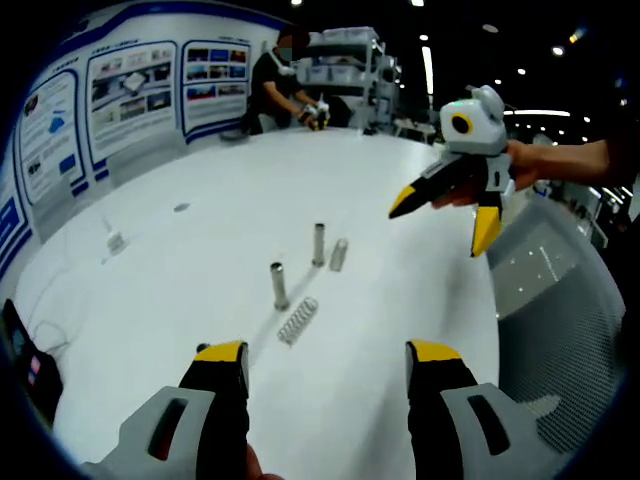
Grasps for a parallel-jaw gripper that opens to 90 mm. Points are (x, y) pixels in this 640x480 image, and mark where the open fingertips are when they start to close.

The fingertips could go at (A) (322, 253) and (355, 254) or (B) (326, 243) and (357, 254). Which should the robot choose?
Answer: B

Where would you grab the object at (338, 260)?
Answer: [[321, 242], [363, 256]]

